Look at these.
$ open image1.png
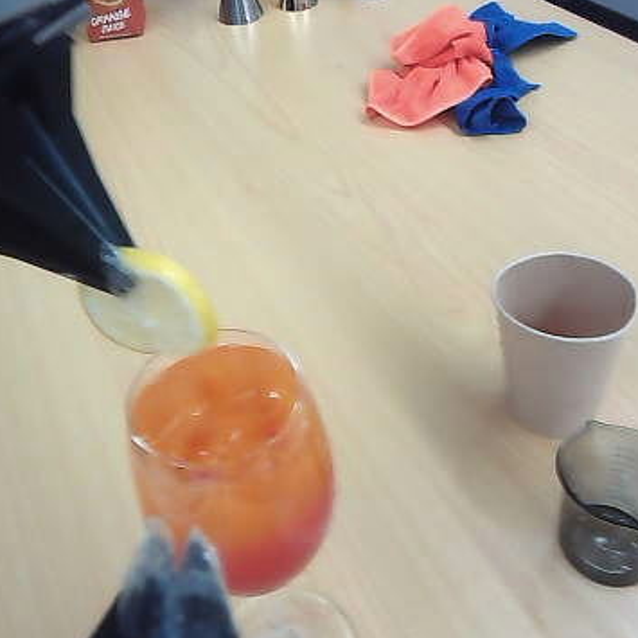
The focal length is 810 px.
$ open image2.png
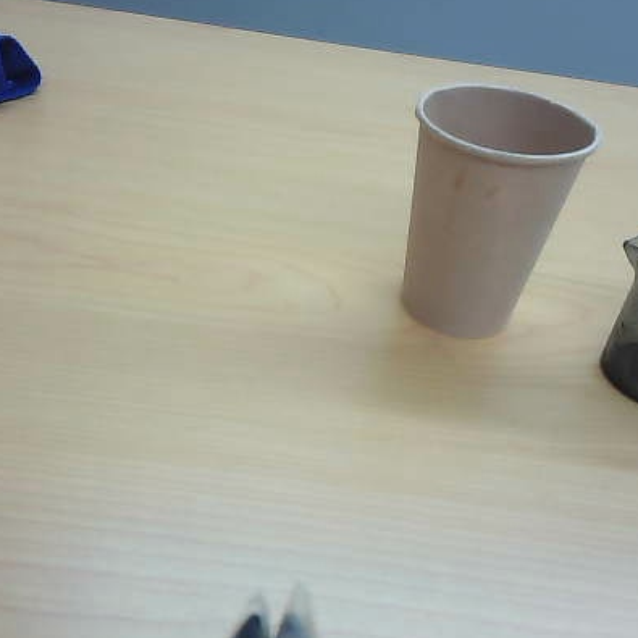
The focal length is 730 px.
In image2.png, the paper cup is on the right.
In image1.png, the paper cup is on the right.
